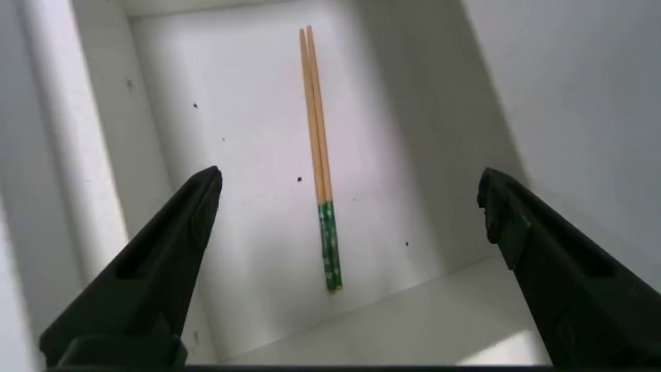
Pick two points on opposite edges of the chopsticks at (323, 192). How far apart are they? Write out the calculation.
Physical size: about 24.2 cm
Opposite edges: (305, 27), (334, 290)
Size in pixels = sqrt((334 - 305)^2 + (290 - 27)^2) = 265 px
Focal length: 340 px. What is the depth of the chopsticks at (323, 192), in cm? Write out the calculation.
Distance = focal length * physical size / size in pixels = 340 * 24.2 / 265 = 31.0 cm
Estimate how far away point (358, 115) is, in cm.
31.7
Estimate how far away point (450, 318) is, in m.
0.216
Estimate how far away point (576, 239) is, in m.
0.083
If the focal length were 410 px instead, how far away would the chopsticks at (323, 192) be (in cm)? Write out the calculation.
Distance = focal length * physical size / size in pixels = 410 * 24.2 / 265 = 37.4 cm
